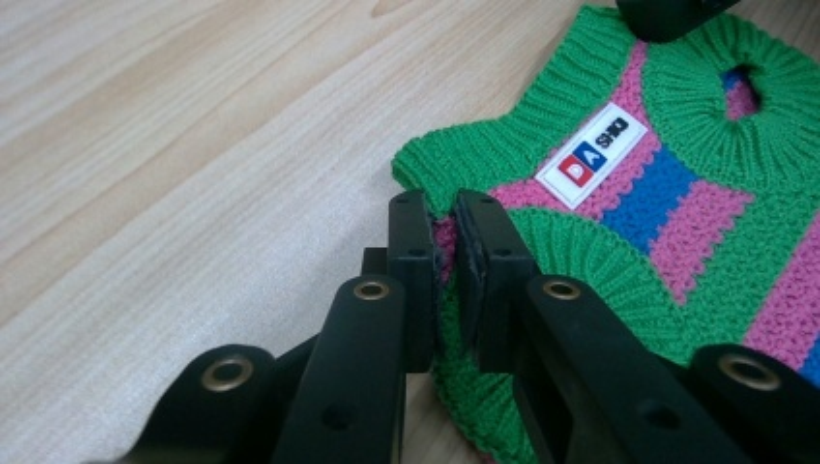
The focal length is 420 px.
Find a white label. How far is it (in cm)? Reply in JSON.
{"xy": [590, 155], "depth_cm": 11.2}
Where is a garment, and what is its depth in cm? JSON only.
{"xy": [687, 238], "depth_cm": 10.4}
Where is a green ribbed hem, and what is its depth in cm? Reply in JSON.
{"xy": [480, 155], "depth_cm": 11.1}
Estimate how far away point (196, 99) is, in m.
0.13
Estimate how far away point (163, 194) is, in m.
0.12
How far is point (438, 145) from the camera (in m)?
0.11
